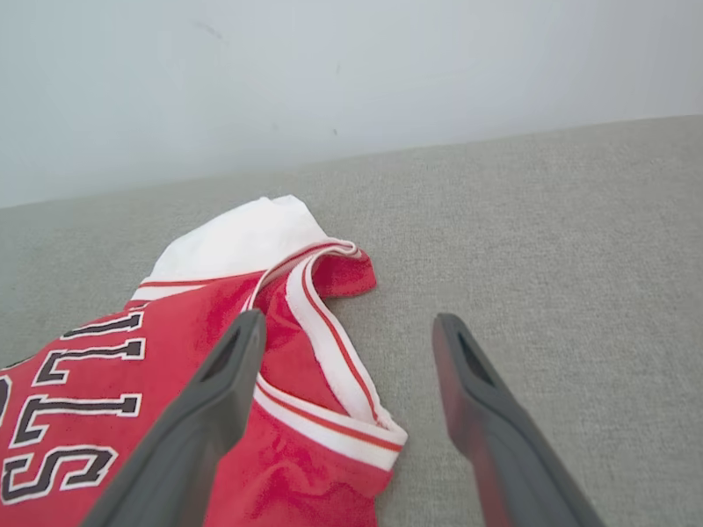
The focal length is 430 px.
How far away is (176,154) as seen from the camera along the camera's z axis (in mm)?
723

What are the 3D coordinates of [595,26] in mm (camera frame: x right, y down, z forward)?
(298, -291, 519)

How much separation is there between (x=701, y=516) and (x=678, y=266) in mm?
144

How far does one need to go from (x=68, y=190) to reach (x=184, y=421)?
0.899 m

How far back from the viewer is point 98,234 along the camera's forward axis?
40.5 cm

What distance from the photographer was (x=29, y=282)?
1.215ft

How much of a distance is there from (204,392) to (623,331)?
0.233 metres

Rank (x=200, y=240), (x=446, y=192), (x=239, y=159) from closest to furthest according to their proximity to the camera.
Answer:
(x=200, y=240), (x=446, y=192), (x=239, y=159)

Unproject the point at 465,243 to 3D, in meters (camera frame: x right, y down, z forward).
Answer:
(0.078, -0.013, 0.299)

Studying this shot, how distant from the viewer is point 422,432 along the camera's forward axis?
0.216 m

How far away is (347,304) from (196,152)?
0.549 m

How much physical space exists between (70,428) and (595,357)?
0.910 feet

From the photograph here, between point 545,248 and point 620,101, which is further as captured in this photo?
point 620,101

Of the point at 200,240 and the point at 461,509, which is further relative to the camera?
the point at 200,240

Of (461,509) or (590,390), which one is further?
(590,390)

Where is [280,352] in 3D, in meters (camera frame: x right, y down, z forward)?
(-0.040, 0.050, 0.242)

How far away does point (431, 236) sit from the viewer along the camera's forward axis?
311mm

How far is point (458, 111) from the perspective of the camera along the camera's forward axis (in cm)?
62.3

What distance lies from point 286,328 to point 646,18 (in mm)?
574

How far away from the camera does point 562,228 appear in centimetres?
29.4

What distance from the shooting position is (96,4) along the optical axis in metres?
0.556

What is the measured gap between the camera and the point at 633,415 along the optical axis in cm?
20.3

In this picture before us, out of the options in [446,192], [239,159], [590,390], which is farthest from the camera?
[239,159]
